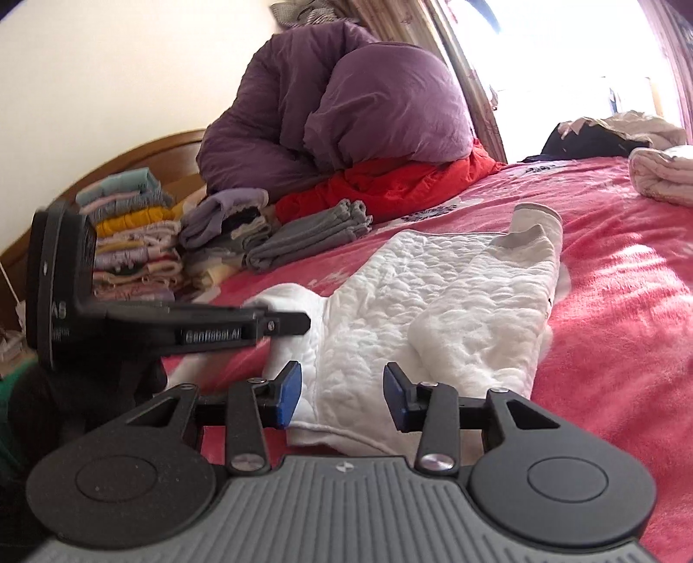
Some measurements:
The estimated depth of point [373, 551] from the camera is 4 cm.
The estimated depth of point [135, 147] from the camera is 110 cm.
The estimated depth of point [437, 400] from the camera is 8 cm.
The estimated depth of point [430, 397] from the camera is 9 cm.
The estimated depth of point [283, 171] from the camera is 85 cm.
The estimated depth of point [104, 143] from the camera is 103 cm.
